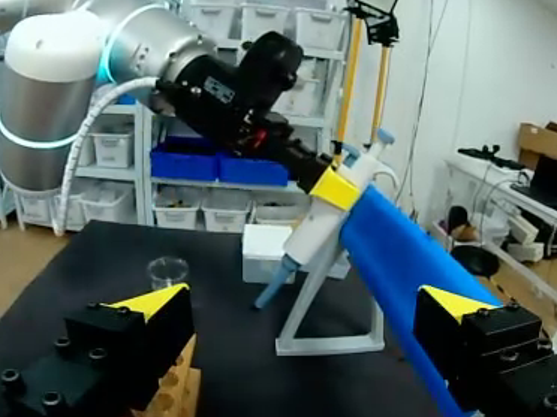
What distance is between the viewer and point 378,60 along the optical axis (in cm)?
214.2

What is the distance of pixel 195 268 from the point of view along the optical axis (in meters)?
0.623

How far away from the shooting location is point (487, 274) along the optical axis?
140.8cm

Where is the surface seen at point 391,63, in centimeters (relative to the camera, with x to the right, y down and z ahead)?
(87.9, -113.5, 218.0)

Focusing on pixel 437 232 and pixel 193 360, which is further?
pixel 437 232

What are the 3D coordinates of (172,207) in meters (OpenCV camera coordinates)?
(-0.723, -0.001, 2.085)

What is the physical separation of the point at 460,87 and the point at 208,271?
2.679m

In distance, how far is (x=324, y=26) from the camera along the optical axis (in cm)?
159.6

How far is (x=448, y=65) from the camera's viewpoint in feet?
7.258

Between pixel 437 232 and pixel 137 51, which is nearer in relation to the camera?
pixel 137 51

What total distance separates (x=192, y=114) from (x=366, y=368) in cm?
40.1

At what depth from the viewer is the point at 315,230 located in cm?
29.3

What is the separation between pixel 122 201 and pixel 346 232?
198.5cm

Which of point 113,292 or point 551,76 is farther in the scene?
point 551,76

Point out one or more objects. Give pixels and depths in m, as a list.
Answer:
- white stand (330, 346): 0.436 m

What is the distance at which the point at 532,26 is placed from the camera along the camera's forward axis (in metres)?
2.054

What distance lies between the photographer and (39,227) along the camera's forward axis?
2.009 metres

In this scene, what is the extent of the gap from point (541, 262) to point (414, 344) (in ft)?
10.104
